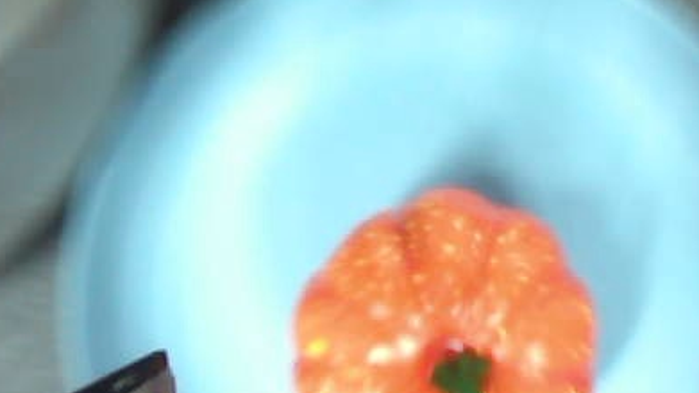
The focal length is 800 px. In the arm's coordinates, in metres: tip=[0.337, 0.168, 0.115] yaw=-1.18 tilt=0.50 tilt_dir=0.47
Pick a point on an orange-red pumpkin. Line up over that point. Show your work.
Orange-red pumpkin: at (447, 347)
Where the gripper would land: (455, 359)
Gap right in the picture ≈ -0.002 m
Gap up in the picture ≈ 0.003 m
Picture right, in the arm's axes = (cos(yaw), sin(yaw)) = (cos(-1.18), sin(-1.18)) = (0.381, -0.925)
Picture up, in the arm's axes = (-sin(yaw), cos(yaw)) = (0.925, 0.381)
Move = gap right × picture right + gap up × picture up = -0.002 × (0.381, -0.925) + 0.003 × (0.925, 0.381) = (0.002, 0.003) m
Goal = tip + move = (0.337, 0.168) + (0.002, 0.003) = (0.339, 0.171) m
Distance to move = √(0.002² + 0.003²) = 0.004 m
Lined up before the move (within 0.02 m)? 0.004 < 0.02, so yes
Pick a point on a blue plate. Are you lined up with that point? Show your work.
Blue plate: at (401, 79)
Where the gripper would land: (455, 359)
Gap right in the picture ≈ -0.018 m
Gap up in the picture ≈ 0.080 m
Picture right, in the arm's axes = (cos(yaw), sin(yaw)) = (cos(-1.18), sin(-1.18)) = (0.381, -0.925)
Picture up, in the arm's axes = (-sin(yaw), cos(yaw)) = (0.925, 0.381)
Move = gap right × picture right + gap up × picture up = -0.018 × (0.381, -0.925) + 0.080 × (0.925, 0.381) = (0.067, 0.047) m
Goal = tip + move = (0.337, 0.168) + (0.067, 0.047) = (0.404, 0.215) m
Distance to move = √(0.067² + 0.047²) = 0.082 m
Lined up (within 0.02 m)? 0.082 ≥ 0.02, so no
